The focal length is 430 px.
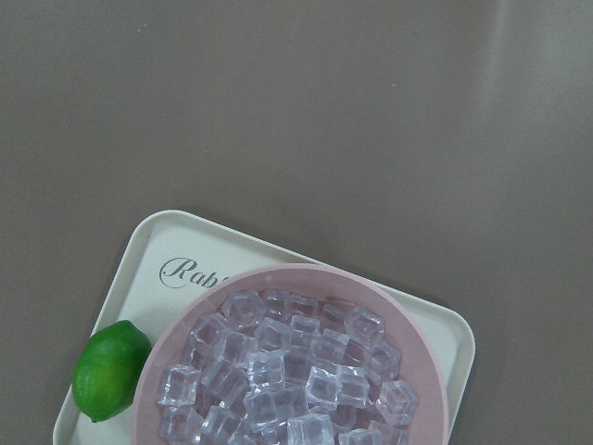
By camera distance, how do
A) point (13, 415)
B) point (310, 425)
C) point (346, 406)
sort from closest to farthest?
point (310, 425), point (346, 406), point (13, 415)

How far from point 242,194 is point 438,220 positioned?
0.18 m

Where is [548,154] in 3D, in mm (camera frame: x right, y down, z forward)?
(236, -67, 405)

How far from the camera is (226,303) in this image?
1.006 feet

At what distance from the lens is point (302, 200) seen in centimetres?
37.8

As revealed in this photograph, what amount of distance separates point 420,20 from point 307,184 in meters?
0.19

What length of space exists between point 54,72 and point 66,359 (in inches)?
9.38

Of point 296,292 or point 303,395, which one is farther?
point 296,292

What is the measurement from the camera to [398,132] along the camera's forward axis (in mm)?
391

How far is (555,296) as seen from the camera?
39.6 centimetres

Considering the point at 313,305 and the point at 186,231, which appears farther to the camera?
the point at 186,231

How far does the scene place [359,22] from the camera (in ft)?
1.29

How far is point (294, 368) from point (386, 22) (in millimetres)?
314

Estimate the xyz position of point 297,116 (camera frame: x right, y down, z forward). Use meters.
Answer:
(0.001, -0.096, 0.382)

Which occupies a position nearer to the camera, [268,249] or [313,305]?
[313,305]

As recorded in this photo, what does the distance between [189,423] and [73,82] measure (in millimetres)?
290

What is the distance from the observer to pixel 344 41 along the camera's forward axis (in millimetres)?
391

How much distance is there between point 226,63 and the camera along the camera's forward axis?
1.243 ft

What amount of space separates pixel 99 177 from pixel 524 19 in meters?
0.42

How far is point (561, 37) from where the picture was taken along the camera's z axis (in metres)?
0.41

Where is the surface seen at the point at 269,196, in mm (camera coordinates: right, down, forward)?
(-24, -25, 375)

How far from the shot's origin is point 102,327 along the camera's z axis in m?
0.34

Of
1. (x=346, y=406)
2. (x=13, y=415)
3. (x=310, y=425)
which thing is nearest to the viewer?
(x=310, y=425)
